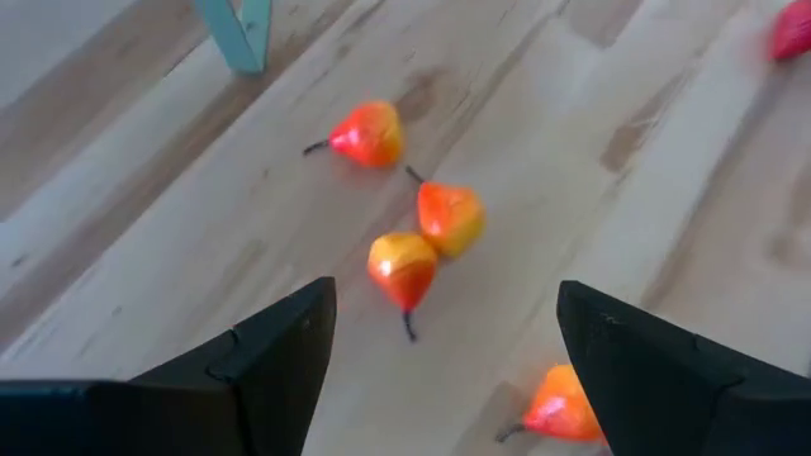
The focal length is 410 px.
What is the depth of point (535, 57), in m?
0.236
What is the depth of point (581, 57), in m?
0.239
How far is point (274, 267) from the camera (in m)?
0.193
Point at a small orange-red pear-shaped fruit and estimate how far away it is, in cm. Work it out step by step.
Pixel: (368, 137)
Edges: (351, 159), (362, 104)
Span in pixels = sqrt((362 - 351)^2 + (159 - 104)^2) = 56 px
Physical span: about 2.6 cm
Depth = focal length * physical span / span in pixels = 410 * 2.6 / 56 = 19.0 cm
